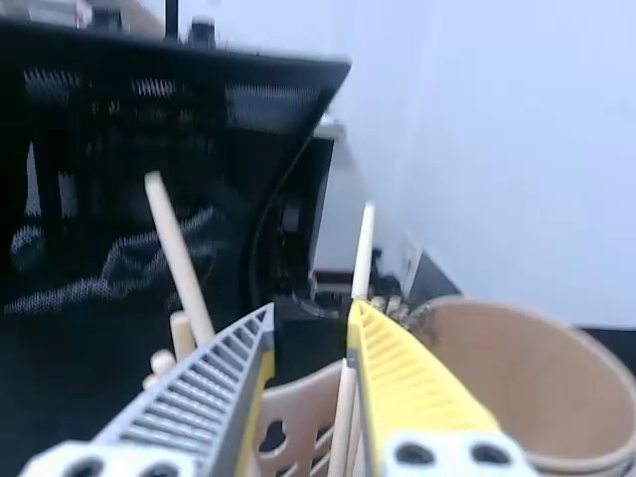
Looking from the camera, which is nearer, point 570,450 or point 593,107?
point 570,450

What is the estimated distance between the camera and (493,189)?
1.009 metres

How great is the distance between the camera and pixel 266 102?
46.7 centimetres

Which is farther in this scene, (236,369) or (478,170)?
(478,170)

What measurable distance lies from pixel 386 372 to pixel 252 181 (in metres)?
0.464

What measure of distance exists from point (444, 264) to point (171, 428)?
1159mm

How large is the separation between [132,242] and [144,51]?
209mm

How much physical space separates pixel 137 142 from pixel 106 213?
8.7cm

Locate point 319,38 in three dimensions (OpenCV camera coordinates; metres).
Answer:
(0.037, -0.585, 1.367)

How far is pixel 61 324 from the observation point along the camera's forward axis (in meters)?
0.394

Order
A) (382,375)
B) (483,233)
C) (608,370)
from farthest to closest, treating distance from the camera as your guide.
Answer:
(483,233)
(608,370)
(382,375)

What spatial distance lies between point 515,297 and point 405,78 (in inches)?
28.82

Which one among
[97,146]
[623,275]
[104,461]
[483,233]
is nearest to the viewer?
[104,461]

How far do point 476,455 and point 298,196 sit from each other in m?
1.268

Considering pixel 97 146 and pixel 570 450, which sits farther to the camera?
pixel 97 146

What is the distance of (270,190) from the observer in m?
0.568

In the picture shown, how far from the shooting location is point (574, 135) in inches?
32.00

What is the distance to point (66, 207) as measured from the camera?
466 mm

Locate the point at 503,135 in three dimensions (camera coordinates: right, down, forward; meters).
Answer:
(0.426, -0.210, 0.986)

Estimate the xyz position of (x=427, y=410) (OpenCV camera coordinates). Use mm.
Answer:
(23, 33, 85)

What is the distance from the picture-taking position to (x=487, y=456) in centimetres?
7.4

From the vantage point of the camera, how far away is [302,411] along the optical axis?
16.3 cm

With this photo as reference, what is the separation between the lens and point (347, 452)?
156mm
